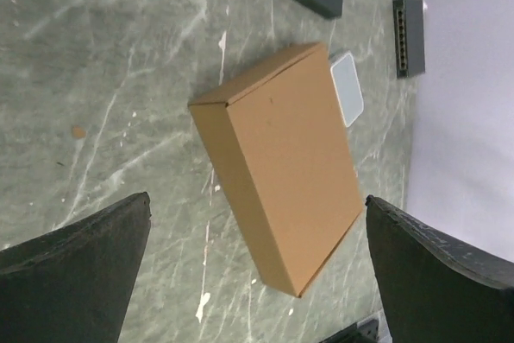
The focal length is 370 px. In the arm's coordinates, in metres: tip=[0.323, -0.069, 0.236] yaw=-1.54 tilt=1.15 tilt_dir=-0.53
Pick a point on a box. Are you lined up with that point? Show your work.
Box: pixel (268, 121)
Spot straight below the gripper: (52, 178)
Offset right in the picture ≈ 0.185 m
Offset up in the picture ≈ 0.055 m
Picture right, in the arm's axes = (cos(yaw), sin(yaw)) = (cos(-1.54), sin(-1.54)) = (0.031, -1.000)
Picture up, in the arm's axes = (-sin(yaw), cos(yaw)) = (1.000, 0.031)
Move = offset right × picture right + offset up × picture up = 0.185 × (0.031, -1.000) + 0.055 × (1.000, 0.031) = (0.061, -0.183) m
New position = tip + move = (0.323, -0.069) + (0.061, -0.183) = (0.384, -0.252) m
Length of the move = √(0.061² + (-0.183)²) = 0.193 m
Lined up (within 0.02 m)? 0.193 ≥ 0.02, so no
